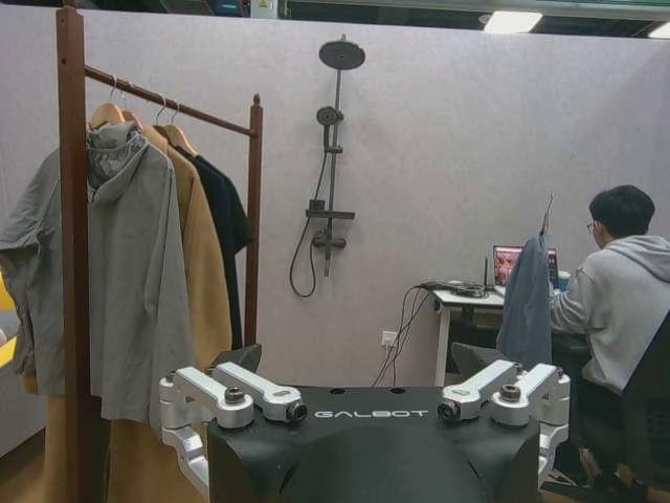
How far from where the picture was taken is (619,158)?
228.6cm

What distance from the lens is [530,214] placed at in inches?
91.82

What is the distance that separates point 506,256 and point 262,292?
53.90 inches

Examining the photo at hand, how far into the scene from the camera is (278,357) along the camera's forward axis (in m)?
2.453

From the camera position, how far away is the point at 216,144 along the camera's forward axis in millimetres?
2330

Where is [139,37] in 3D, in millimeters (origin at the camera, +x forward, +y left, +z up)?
(2277, 1102, 1229)

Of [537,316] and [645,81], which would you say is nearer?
[537,316]

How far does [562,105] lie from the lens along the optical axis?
2.263m

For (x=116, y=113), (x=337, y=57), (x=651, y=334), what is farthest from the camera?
(x=337, y=57)

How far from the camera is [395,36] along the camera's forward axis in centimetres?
224.6

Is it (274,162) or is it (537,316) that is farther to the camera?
(274,162)

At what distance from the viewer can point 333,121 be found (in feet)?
7.006

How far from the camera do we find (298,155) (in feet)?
7.638

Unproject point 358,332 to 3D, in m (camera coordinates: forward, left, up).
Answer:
(2.428, -0.125, -0.443)

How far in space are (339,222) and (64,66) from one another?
5.608 feet

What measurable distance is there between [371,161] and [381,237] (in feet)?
1.410

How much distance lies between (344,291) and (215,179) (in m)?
1.458

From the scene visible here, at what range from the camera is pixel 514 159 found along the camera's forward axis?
230.2 centimetres

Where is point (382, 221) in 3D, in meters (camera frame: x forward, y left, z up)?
(2.357, -0.259, 0.204)

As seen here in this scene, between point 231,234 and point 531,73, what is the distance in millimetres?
2021

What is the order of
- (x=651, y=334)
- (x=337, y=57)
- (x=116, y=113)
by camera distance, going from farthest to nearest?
1. (x=337, y=57)
2. (x=651, y=334)
3. (x=116, y=113)

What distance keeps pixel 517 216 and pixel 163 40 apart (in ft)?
7.283

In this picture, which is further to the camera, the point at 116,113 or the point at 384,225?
the point at 384,225
